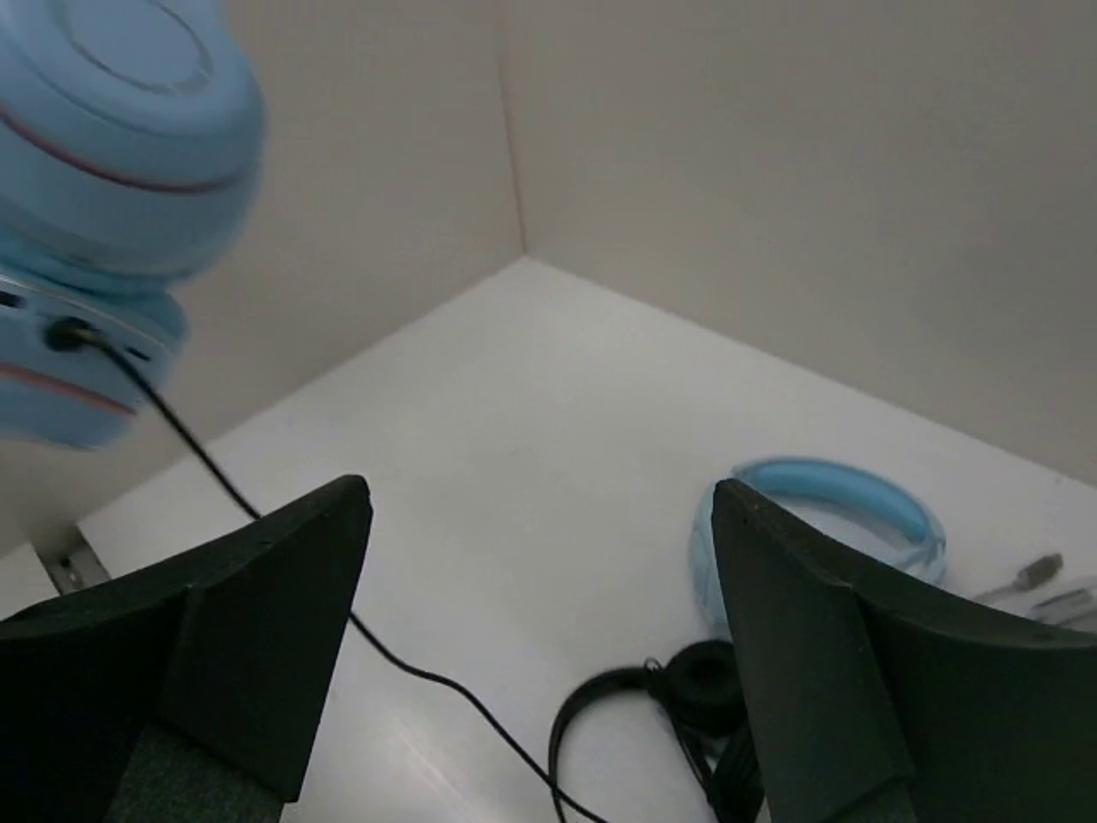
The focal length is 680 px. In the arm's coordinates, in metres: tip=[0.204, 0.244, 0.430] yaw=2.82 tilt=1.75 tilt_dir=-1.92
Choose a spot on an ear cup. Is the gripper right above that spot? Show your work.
Ear cup: pixel (698, 684)
Going straight down, the gripper lands: below the picture
Error right in the picture ≈ 0.066 m
Error up in the picture ≈ 0.143 m
Picture right, in the arm's axes = (cos(yaw), sin(yaw)) = (cos(2.82), sin(2.82)) = (-0.949, 0.316)
Picture up, in the arm's axes = (-sin(yaw), cos(yaw)) = (-0.316, -0.949)
Move = error right * picture right + error up * picture up = 0.066 * (-0.949, 0.316) + 0.143 * (-0.316, -0.949) = (-0.108, -0.115) m
New position = tip + move = (0.204, 0.244) + (-0.108, -0.115) = (0.096, 0.129) m
Length of the move = sqrt((-0.108)^2 + (-0.115)^2) = 0.158 m
Lined up (within 0.02 m)? 0.158 >= 0.02, so no
